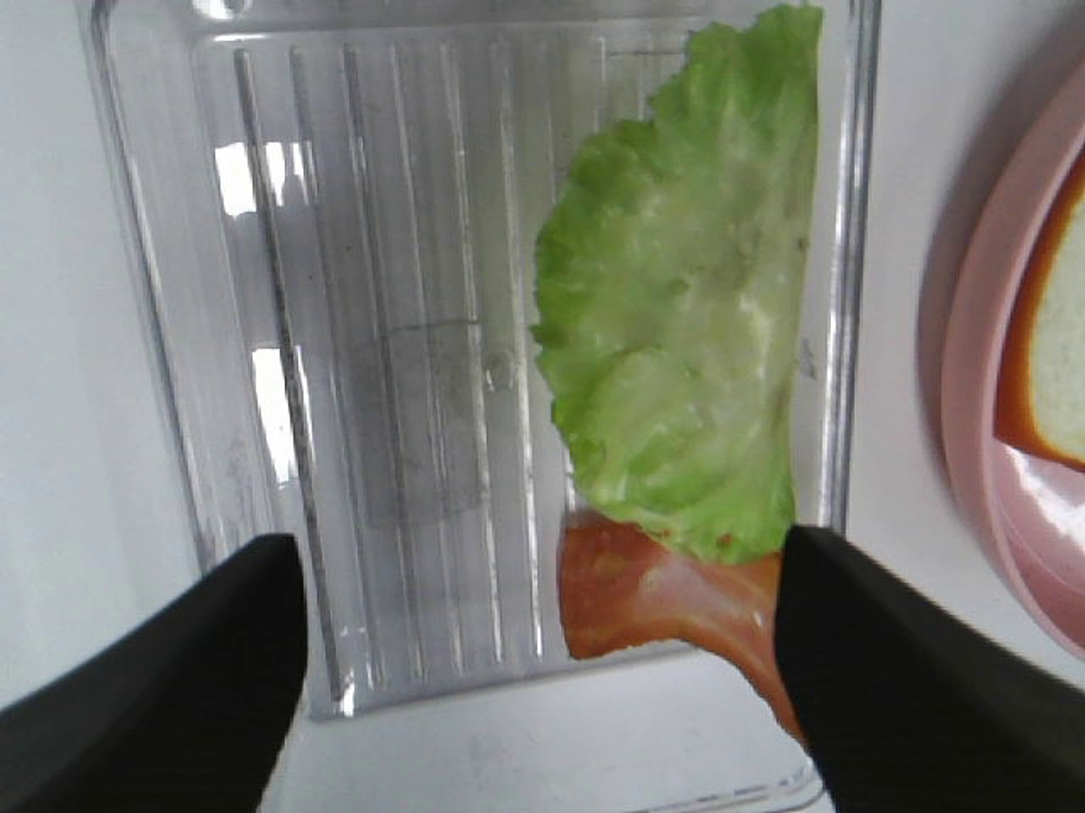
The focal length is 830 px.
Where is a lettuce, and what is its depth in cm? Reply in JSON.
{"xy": [672, 244], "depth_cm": 15.4}
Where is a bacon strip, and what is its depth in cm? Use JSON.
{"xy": [631, 591], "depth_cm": 22.5}
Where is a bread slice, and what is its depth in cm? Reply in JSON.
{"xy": [1041, 376], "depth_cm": 21.3}
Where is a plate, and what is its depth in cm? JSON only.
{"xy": [1023, 500], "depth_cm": 24.8}
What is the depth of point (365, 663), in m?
0.225
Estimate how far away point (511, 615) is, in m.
0.230
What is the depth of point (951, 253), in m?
0.227
